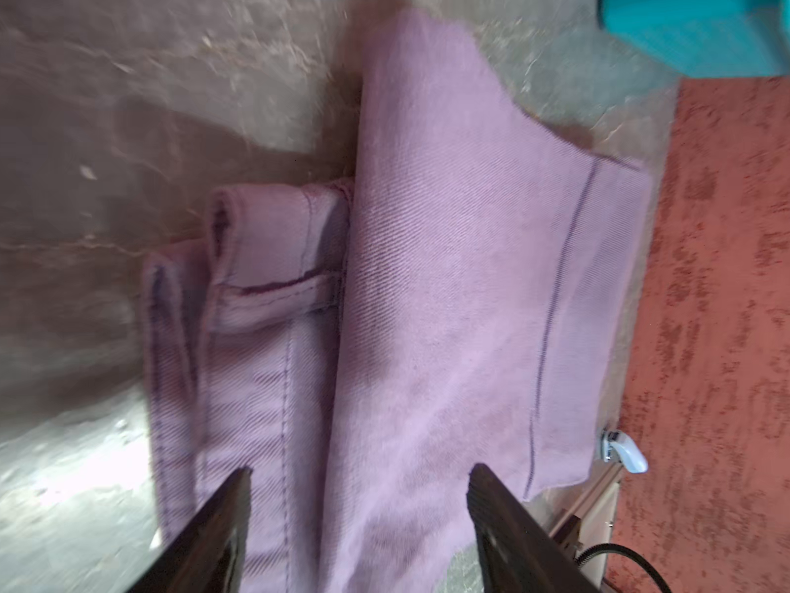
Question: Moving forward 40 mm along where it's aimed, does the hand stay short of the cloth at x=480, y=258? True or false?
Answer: True.

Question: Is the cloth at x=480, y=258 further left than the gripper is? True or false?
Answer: False.

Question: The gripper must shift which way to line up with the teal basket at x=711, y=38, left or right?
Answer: Right.

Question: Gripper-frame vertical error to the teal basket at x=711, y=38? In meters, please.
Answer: Up 0.138 m.

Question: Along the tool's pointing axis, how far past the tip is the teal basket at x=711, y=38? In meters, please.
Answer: 0.251 m.

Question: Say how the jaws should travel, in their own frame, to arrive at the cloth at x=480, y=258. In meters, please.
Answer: Right 0.055 m, then up 0.034 m, then forward 0.078 m.

